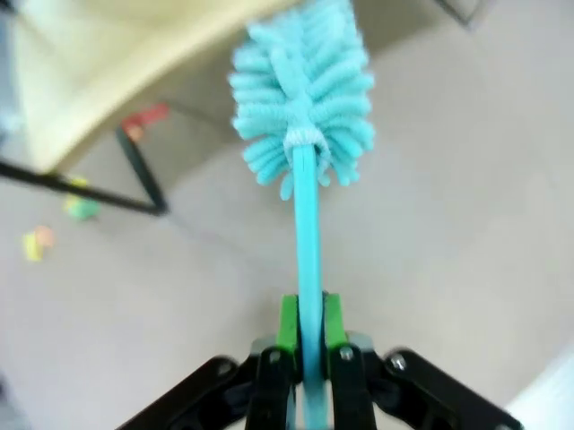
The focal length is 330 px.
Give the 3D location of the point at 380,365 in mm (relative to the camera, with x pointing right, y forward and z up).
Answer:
(30, 97, -48)

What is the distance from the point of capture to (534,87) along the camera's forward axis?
284 mm

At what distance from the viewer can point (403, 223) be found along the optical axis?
0.282m

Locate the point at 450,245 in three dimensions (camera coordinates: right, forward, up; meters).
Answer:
(0.150, 0.278, -0.023)

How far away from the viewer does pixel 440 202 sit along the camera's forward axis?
0.282 m

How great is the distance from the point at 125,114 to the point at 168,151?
6.19 inches

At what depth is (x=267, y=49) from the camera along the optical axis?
13.4cm

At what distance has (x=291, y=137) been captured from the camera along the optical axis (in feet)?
0.429

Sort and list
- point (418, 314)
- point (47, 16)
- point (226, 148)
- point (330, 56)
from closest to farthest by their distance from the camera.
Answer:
point (330, 56), point (47, 16), point (418, 314), point (226, 148)

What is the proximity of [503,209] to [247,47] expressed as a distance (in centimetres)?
28.0

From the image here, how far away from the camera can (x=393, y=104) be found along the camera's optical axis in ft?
0.960

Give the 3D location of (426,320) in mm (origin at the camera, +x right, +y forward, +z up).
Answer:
(127, 274, -93)

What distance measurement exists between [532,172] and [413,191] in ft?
0.481

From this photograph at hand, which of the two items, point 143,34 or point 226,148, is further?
point 226,148

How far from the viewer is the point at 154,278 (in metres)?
0.293

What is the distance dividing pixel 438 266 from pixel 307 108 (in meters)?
0.214

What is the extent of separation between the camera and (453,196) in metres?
0.281

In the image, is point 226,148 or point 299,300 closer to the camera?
point 299,300

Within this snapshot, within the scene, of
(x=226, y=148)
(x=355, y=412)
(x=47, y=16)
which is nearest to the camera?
(x=355, y=412)

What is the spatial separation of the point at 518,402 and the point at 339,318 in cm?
32.3

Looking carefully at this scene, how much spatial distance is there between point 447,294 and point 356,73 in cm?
22.9

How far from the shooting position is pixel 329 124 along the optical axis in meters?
0.136

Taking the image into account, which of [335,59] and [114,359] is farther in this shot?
[114,359]
